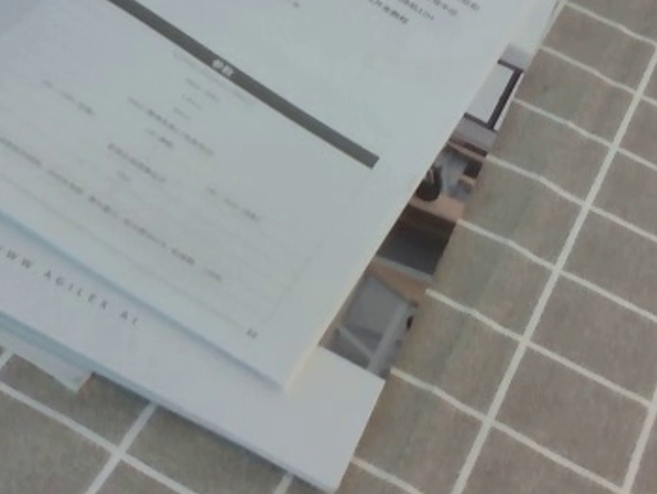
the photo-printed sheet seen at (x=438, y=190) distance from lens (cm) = 44.0
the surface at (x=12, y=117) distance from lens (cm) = 39.0
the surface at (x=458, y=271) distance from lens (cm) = 42.6
